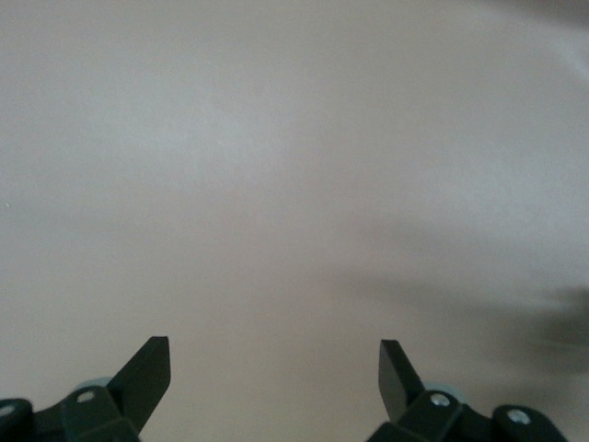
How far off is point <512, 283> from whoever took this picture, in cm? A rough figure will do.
Depth: 59 centimeters.
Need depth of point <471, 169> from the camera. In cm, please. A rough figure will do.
Maybe 57 centimeters.
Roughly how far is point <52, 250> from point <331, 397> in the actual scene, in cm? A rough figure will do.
It comes to 55 centimeters.
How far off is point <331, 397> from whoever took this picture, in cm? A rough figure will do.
About 62 centimeters from the camera.
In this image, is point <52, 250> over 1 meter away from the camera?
No
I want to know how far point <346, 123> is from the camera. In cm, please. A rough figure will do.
The camera is 57 centimeters from point <346, 123>.
